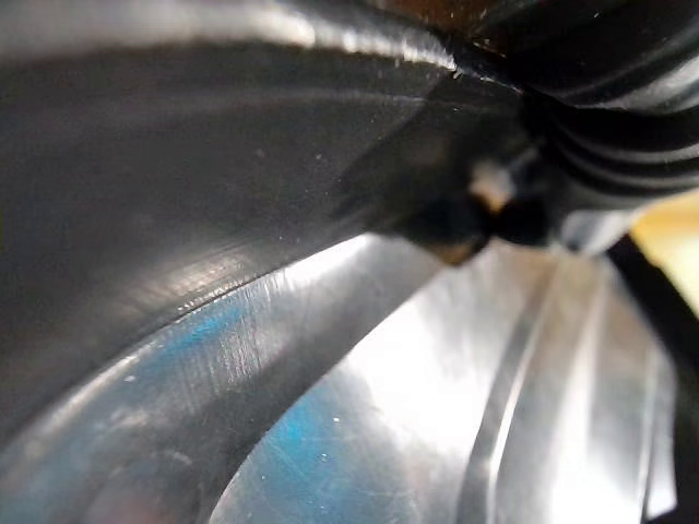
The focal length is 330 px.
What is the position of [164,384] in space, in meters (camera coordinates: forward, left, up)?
(0.073, 0.044, -0.025)

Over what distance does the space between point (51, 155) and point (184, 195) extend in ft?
0.061

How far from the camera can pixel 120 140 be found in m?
0.040

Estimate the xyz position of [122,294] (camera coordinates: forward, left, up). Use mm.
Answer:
(62, 44, -4)

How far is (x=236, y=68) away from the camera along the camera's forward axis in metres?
0.044

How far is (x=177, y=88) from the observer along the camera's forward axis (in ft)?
0.133

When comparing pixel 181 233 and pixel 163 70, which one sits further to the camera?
pixel 181 233

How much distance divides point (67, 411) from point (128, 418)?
0.037 feet

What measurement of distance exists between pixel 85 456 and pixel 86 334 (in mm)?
26

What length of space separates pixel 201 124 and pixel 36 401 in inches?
2.41

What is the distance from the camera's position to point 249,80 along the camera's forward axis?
0.073m

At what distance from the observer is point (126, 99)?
0.123 feet

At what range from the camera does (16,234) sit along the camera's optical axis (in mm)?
43

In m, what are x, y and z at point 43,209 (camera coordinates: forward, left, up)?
(0.043, 0.041, 0.008)

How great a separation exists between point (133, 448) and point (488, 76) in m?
0.101

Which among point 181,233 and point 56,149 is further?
point 181,233

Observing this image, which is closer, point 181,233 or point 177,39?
point 177,39

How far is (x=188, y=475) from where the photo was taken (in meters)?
0.071

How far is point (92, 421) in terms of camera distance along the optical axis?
6.8 cm

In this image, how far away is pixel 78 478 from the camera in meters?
0.065
